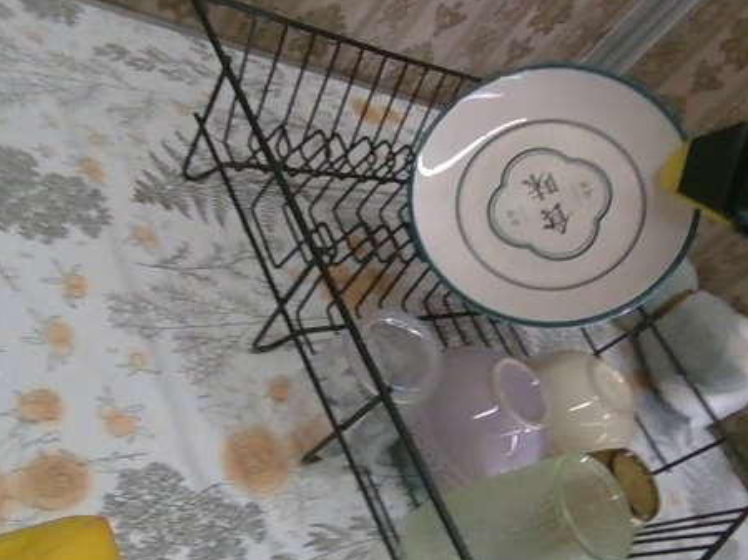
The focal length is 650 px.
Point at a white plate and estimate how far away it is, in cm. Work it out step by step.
Position in the image: (544, 220)
Endpoints: (413, 220), (654, 179)
Size in pixels = sqrt((654 - 413)**2 + (220 - 179)**2) = 244 px
Actual size ~ 17.1 cm
Depth = focal length * actual size / size in pixels = 650 * 17.1 / 244 = 45.6 cm
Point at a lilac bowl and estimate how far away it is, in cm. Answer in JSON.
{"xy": [477, 427], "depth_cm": 39.9}
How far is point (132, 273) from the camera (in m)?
0.40
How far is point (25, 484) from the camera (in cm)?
29.5
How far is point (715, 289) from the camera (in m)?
0.84
